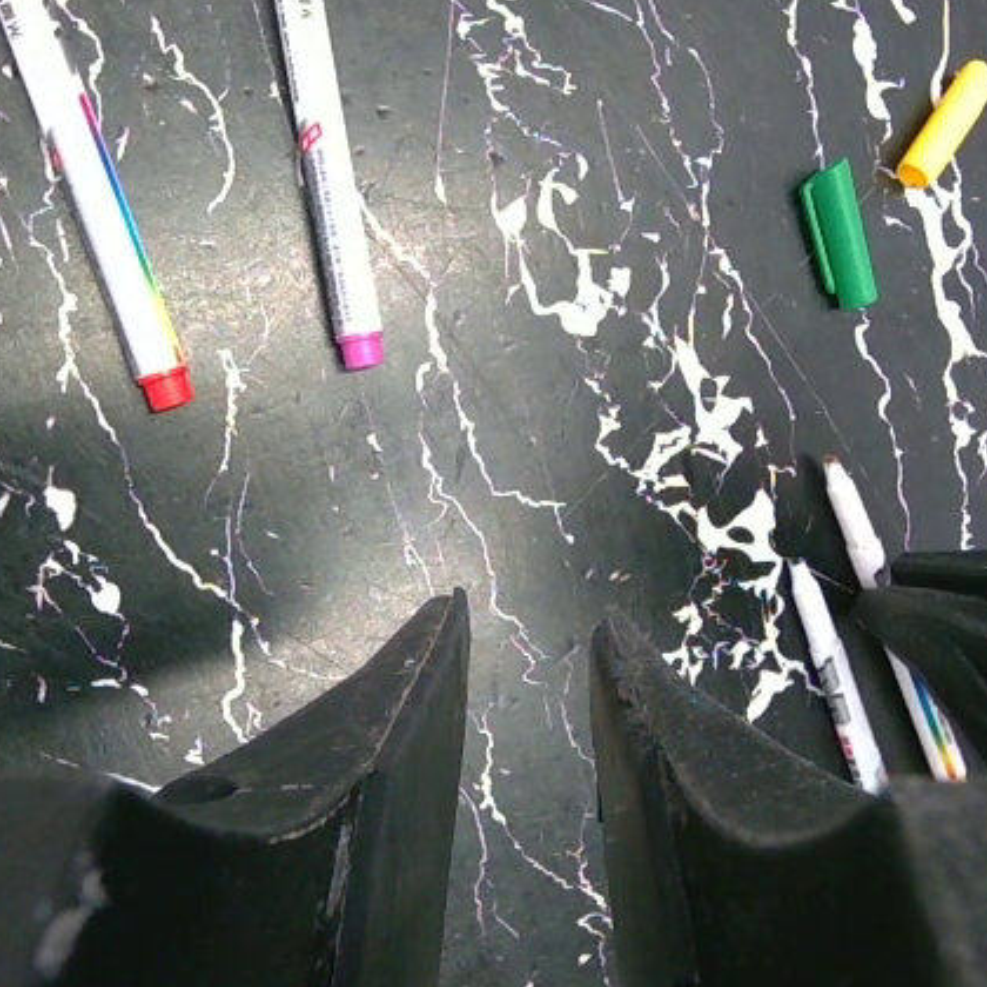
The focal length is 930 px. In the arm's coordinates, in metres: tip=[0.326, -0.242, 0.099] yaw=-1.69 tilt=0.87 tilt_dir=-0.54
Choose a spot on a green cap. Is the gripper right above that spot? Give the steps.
Green cap: at (830, 207)
Spot straight below the gripper: (377, 553)
Error right in the image ~ 0.129 m
Error up in the image ~ 0.093 m
Image right, in the arm's axes = (cos(yaw), sin(yaw)) = (cos(-1.69), sin(-1.69)) = (-0.119, -0.993)
Image up, in the arm's axes = (-sin(yaw), cos(yaw)) = (0.993, -0.119)
Move = error right * image right + error up * image up = 0.129 * (-0.119, -0.993) + 0.093 * (0.993, -0.119) = (0.077, -0.139) m
Target = tip + move = (0.326, -0.242) + (0.077, -0.139) = (0.403, -0.381) m
Distance to move = sqrt(0.077**2 + (-0.139)**2) = 0.159 m
Lined up (within 0.02 m)? 0.159 >= 0.02, so no
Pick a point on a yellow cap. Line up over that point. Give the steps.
Yellow cap: at (971, 88)
Spot straight below the gripper: (377, 553)
Error right in the image ~ 0.180 m
Error up in the image ~ 0.134 m
Image right, in the arm's axes = (cos(yaw), sin(yaw)) = (cos(-1.69), sin(-1.69)) = (-0.119, -0.993)
Image up, in the arm's axes = (-sin(yaw), cos(yaw)) = (0.993, -0.119)
Move = error right * image right + error up * image up = 0.180 * (-0.119, -0.993) + 0.134 * (0.993, -0.119) = (0.112, -0.195) m
Target = tip + move = (0.326, -0.242) + (0.112, -0.195) = (0.438, -0.437) m
Distance to move = sqrt(0.112**2 + (-0.195)**2) = 0.225 m
Already lined up (within 0.02 m)? 0.225 >= 0.02, so no
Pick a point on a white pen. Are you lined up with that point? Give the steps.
White pen: at (868, 558)
Spot straight below the gripper: (377, 553)
Error right in the image ~ 0.152 m
Error up in the image ~ -0.009 m
Image right, in the arm's axes = (cos(yaw), sin(yaw)) = (cos(-1.69), sin(-1.69)) = (-0.119, -0.993)
Image up, in the arm's axes = (-sin(yaw), cos(yaw)) = (0.993, -0.119)
Move = error right * image right + error up * image up = 0.152 * (-0.119, -0.993) + (-0.009) * (0.993, -0.119) = (-0.027, -0.150) m
Target = tip + move = (0.326, -0.242) + (-0.027, -0.150) = (0.299, -0.392) m
Distance to move = sqrt((-0.027)**2 + (-0.150)**2) = 0.152 m
Lined up (within 0.02 m)? 0.152 >= 0.02, so no
